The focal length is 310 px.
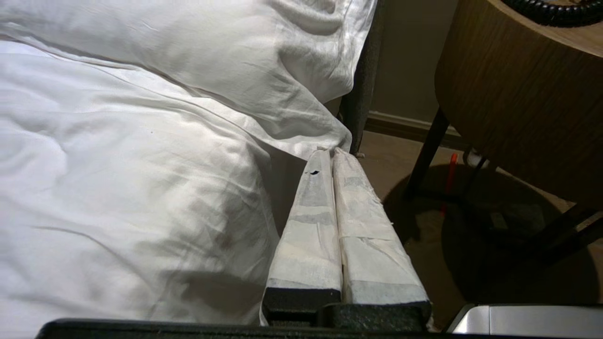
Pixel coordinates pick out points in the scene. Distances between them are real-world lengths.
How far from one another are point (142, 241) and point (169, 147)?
76mm

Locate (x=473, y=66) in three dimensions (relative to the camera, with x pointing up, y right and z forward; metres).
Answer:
(0.126, 0.203, 0.358)

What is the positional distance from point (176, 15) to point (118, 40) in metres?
0.06

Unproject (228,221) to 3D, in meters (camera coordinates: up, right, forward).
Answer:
(-0.040, -0.060, 0.248)

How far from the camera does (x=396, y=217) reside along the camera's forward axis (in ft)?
2.77

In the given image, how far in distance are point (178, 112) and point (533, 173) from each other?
390 mm

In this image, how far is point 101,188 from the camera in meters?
0.21

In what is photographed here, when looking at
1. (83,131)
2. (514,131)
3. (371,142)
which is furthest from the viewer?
(371,142)

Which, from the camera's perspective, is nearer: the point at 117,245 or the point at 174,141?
the point at 117,245

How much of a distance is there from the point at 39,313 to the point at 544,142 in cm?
44.3

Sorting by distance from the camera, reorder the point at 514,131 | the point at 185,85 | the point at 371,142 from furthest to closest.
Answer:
the point at 371,142, the point at 514,131, the point at 185,85

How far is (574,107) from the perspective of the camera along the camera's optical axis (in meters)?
0.28

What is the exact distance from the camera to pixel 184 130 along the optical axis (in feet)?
0.82

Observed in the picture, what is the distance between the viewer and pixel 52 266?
0.17 meters

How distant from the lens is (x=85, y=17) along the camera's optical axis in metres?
0.27

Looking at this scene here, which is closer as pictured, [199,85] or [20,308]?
[20,308]

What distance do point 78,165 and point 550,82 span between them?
411 mm

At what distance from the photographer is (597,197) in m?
0.33

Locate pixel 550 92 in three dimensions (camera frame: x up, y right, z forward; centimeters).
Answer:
(7.7, 23.7, 28.9)

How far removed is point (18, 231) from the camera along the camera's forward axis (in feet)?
0.61

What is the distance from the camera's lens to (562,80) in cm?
27.6

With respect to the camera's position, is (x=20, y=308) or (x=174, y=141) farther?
(x=174, y=141)

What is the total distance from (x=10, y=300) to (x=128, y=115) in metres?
0.14
